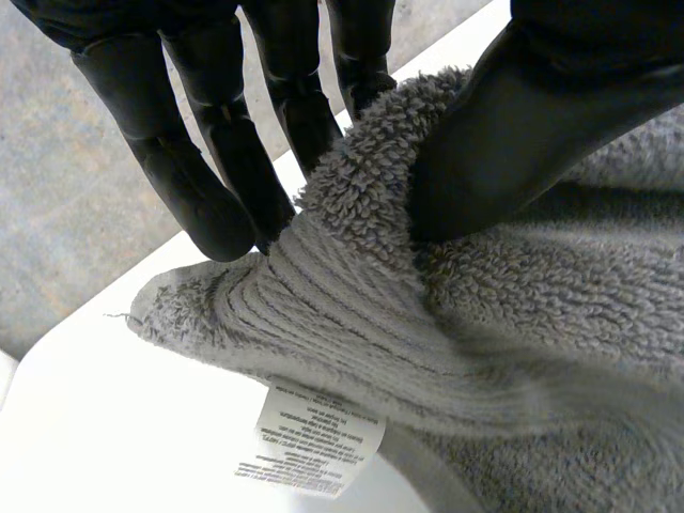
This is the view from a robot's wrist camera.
Compute the depth of the spot at pixel (113, 232) in camera coordinates. In millimetres, please.

587 mm

At what distance from the camera does the spot at pixel (428, 56) appear in millimetres?

680 mm

Let me know the depth of the spot at pixel (21, 121). In millimetres, please.

501 mm

Measure the straight-line distance from the spot at pixel (47, 346) to the spot at pixel (109, 216). In millimetres, please.

189 mm

What is the distance between the spot at pixel (21, 121) and the spot at pixel (113, 232), measured point to point in millimetres?

168 mm

What is the true 3D distance from the spot at pixel (145, 250) to the spot at pixel (428, 56) in millimetres?

538 mm

Need depth of the spot at pixel (109, 216) from the camera. In millimetres, please.

578 mm

